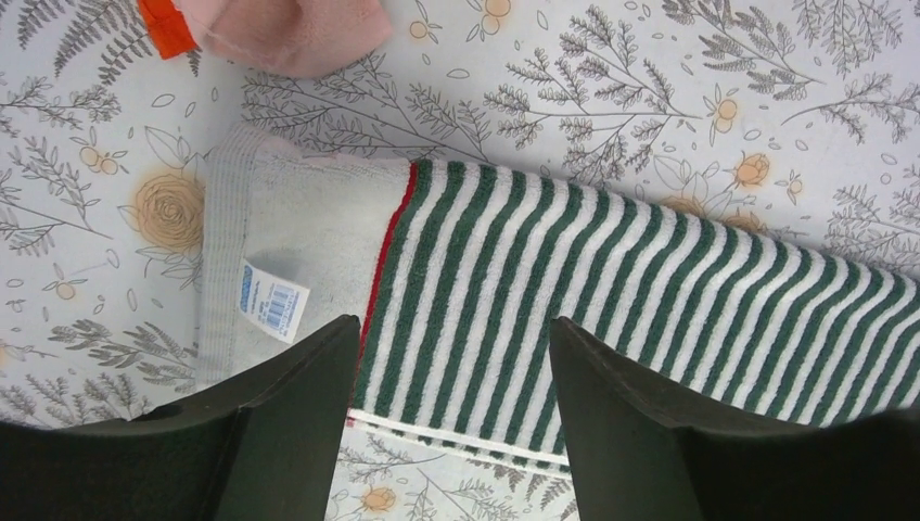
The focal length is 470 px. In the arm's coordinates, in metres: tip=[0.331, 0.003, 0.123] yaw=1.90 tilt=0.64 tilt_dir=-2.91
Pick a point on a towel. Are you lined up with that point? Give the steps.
Towel: pixel (768, 322)
Where the gripper would land if lowered straight down: (442, 253)
Gap right in the image ≈ 0.201 m
Gap up in the image ≈ -0.045 m
Image right, in the arm's axes = (cos(yaw), sin(yaw)) = (cos(1.90), sin(1.90)) = (-0.323, 0.946)
Image up, in the arm's axes = (-sin(yaw), cos(yaw)) = (-0.946, -0.323)
Move = gap right × image right + gap up × image up = 0.201 × (-0.323, 0.946) + (-0.045) × (-0.946, -0.323) = (-0.022, 0.205) m
Goal = tip + move = (0.331, 0.003) + (-0.022, 0.205) = (0.309, 0.208) m
Distance to move = √((-0.022)² + 0.205²) = 0.206 m
Lined up (within 0.02 m)? 0.206 ≥ 0.02, so no
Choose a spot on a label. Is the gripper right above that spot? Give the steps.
Label: pixel (272, 297)
Where the gripper would land if lowered straight down: (442, 253)
Gap right in the image ≈ -0.087 m
Gap up in the image ≈ -0.018 m
Image right, in the arm's axes = (cos(yaw), sin(yaw)) = (cos(1.90), sin(1.90)) = (-0.323, 0.946)
Image up, in the arm's axes = (-sin(yaw), cos(yaw)) = (-0.946, -0.323)
Move = gap right × image right + gap up × image up = -0.087 × (-0.323, 0.946) + (-0.018) × (-0.946, -0.323) = (0.045, -0.076) m
Goal = tip + move = (0.331, 0.003) + (0.045, -0.076) = (0.376, -0.073) m
Distance to move = √(0.045² + (-0.076)²) = 0.088 m
Lined up (within 0.02 m)? 0.088 ≥ 0.02, so no
